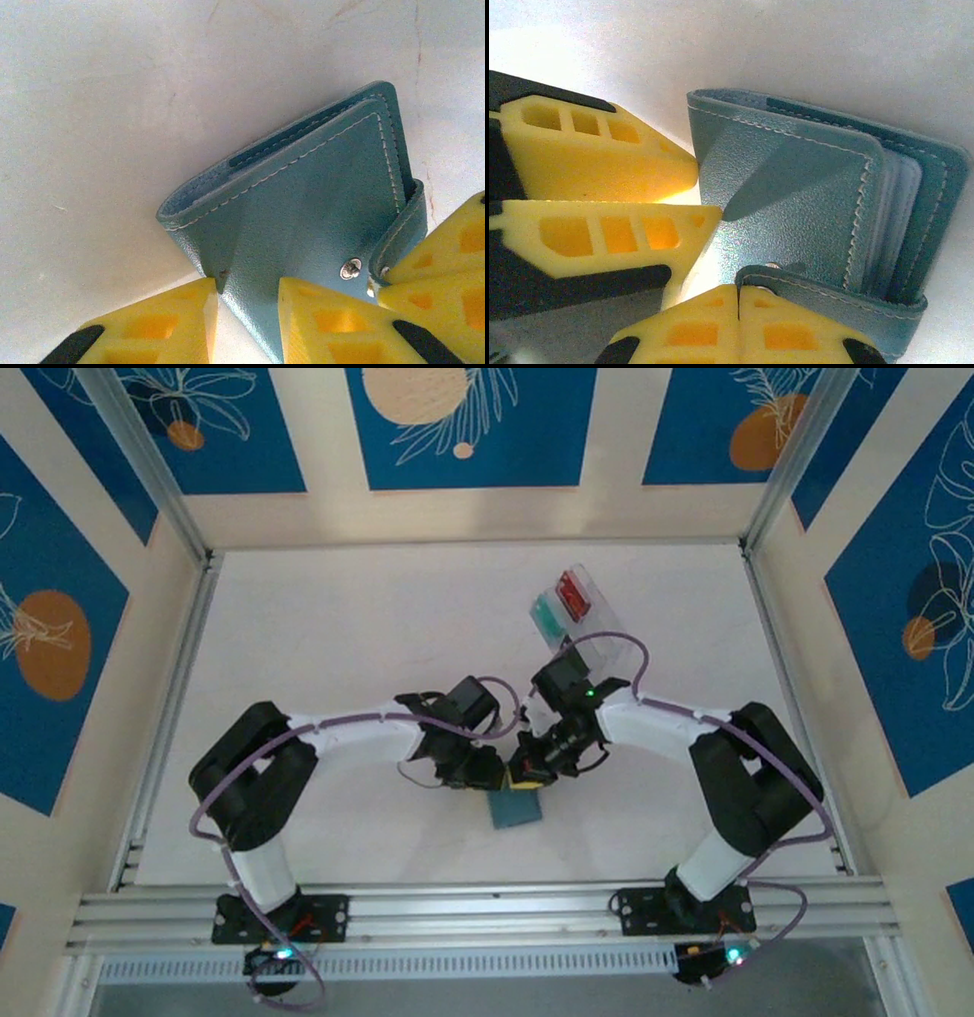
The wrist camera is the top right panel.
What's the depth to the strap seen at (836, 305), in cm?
About 8.4cm.
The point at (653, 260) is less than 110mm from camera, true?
yes
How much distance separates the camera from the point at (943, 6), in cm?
It's about 6.7cm away.
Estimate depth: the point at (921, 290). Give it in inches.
It's 3.2in away.
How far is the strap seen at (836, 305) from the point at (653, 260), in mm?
I get 49mm.
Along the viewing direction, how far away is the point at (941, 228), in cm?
The depth is 7.2cm.
